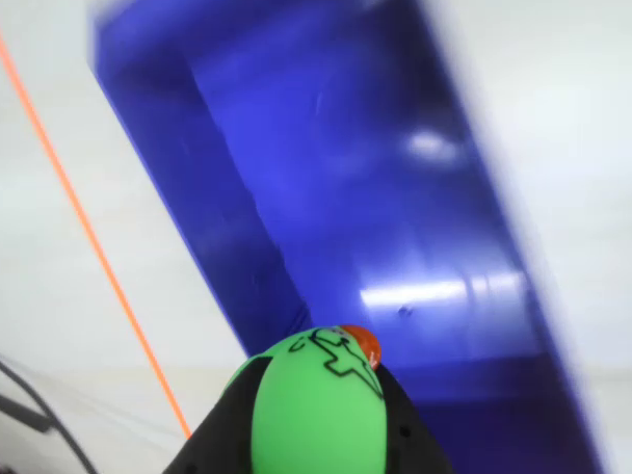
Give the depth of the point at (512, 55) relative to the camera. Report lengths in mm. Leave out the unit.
159
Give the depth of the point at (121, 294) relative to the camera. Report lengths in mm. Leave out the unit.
245
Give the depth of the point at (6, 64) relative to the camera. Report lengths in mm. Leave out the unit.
239
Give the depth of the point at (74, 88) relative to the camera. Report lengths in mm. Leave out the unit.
228
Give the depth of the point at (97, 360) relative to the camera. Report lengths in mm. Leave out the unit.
264
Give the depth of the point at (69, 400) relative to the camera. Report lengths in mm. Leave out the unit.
282
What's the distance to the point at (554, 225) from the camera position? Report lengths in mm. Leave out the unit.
163
